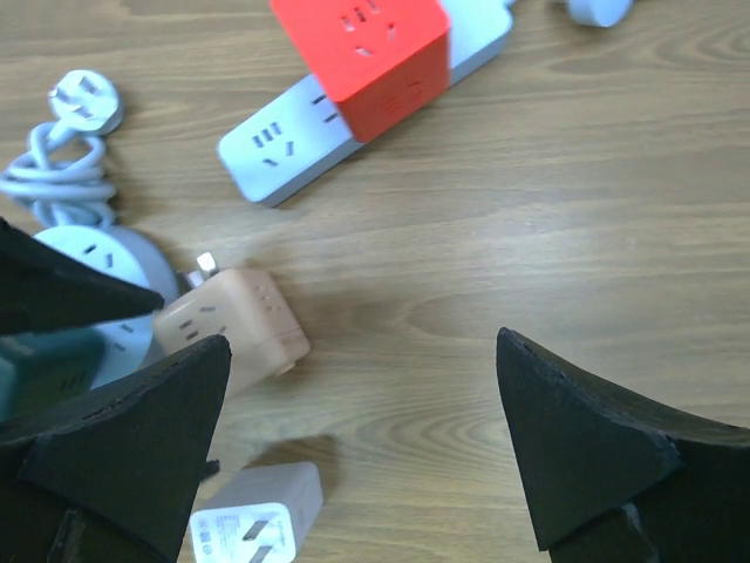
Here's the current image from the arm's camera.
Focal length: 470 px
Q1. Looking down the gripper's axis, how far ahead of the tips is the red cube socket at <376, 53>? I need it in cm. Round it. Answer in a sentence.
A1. The forward offset of the red cube socket at <376, 53> from the gripper's fingertips along the tool axis is 12 cm.

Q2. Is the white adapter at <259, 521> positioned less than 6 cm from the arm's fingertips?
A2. no

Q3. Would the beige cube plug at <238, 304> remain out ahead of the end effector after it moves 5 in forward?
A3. no

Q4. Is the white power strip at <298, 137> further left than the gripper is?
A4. yes

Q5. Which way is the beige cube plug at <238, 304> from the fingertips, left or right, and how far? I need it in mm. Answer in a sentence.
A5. The left-right offset of the beige cube plug at <238, 304> with respect to the end effector is 63 mm left.

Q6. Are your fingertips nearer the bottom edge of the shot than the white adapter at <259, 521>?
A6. No.

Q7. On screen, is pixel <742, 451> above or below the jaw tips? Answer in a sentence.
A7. In the image, pixel <742, 451> is below the jaw tips.

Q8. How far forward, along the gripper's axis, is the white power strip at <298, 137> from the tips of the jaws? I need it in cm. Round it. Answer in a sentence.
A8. Along where the gripper points, the separation between its tips and the white power strip at <298, 137> is 15 cm.

